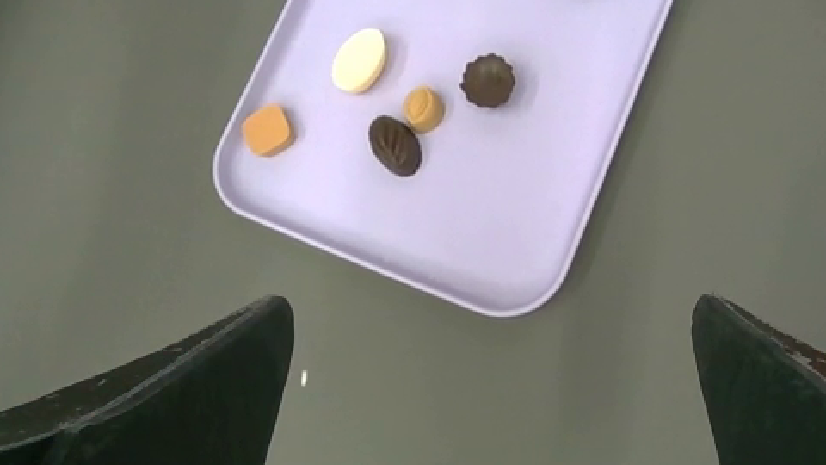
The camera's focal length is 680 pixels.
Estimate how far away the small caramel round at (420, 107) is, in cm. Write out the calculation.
Real span ≈ 2.3 cm
Opposite edges: (408, 95), (437, 124)
Apparent span = √((437 - 408)² + (124 - 95)²) = 41 px
Depth = focal length × real span / apparent span = 680 × 2.3 / 41 = 38.1 cm
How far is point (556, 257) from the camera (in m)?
0.350
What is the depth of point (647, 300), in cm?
33.7
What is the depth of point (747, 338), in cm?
11.8
